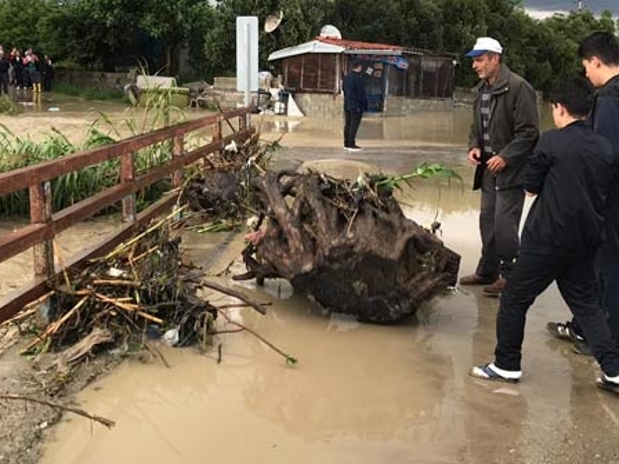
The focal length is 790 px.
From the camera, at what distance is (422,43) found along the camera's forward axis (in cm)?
3583

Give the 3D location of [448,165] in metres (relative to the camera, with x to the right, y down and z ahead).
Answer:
(2.25, -1.09, 12.96)

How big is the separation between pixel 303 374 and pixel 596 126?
199 cm

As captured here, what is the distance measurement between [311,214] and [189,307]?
3.39 ft

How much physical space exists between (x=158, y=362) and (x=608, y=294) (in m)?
2.45

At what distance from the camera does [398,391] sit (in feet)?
13.0

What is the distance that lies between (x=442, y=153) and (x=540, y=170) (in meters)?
10.9

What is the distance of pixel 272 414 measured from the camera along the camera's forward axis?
144 inches

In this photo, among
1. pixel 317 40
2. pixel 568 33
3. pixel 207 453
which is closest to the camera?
pixel 207 453

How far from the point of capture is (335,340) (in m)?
4.64

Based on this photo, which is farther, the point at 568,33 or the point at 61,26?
the point at 568,33

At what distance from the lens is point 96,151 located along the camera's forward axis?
5.15m

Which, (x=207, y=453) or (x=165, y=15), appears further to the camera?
(x=165, y=15)

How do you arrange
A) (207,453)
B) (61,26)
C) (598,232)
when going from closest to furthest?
1. (207,453)
2. (598,232)
3. (61,26)

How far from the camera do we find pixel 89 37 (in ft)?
104

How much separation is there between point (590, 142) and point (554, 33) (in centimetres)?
4363

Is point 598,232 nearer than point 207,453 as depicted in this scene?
No

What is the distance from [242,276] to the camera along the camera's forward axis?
5.47m

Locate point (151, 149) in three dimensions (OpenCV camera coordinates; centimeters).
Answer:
(-157, -82, 777)

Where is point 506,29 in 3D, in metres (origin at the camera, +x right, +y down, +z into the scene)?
(9.72, -10.01, 39.65)

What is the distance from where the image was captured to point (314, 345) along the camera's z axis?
453cm

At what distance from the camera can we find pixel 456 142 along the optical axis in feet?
57.8

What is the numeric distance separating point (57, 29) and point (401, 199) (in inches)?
1054
